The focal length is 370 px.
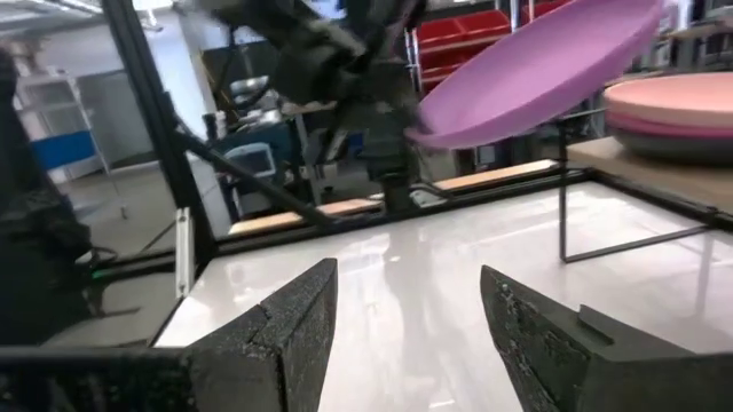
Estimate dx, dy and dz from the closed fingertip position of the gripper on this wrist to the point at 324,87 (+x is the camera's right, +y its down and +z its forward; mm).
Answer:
(-49, -123, 213)

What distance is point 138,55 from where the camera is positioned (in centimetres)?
52.8

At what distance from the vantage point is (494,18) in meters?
3.635

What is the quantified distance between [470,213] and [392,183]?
14.3 cm

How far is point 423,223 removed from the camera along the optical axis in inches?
24.45

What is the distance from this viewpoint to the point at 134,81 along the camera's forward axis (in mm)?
539

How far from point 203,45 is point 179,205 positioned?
4.278m

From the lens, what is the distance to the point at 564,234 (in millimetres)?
440

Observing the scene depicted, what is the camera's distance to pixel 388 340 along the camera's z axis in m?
0.382

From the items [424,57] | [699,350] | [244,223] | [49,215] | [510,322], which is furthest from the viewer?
[424,57]

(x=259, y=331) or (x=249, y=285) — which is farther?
(x=249, y=285)

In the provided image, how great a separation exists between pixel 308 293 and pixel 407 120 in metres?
0.267

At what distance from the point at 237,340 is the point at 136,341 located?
50.4cm

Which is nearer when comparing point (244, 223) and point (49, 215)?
point (49, 215)

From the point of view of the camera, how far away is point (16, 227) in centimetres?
57.6

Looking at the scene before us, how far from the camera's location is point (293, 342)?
6.7 centimetres

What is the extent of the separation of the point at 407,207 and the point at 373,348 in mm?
327

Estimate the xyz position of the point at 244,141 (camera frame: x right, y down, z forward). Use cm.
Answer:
(-83.8, -45.0, 250.6)

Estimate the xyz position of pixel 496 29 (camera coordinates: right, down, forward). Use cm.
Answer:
(126.2, -175.9, 362.4)

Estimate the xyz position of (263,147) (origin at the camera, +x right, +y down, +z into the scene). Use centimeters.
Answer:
(-69.4, -40.4, 246.4)

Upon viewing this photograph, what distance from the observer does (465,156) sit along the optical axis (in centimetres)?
297.4

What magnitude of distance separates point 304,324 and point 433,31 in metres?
3.991

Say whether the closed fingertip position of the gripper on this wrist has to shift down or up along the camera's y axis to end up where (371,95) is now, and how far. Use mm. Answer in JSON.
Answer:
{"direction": "up", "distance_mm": 118}

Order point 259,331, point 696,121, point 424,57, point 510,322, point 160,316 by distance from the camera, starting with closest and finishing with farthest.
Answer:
1. point 259,331
2. point 510,322
3. point 696,121
4. point 160,316
5. point 424,57

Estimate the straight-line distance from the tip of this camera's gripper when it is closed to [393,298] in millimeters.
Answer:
350

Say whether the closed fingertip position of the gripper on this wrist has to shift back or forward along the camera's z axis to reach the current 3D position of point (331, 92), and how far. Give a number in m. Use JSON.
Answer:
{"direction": "forward", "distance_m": 0.221}

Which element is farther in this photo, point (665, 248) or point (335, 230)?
point (335, 230)
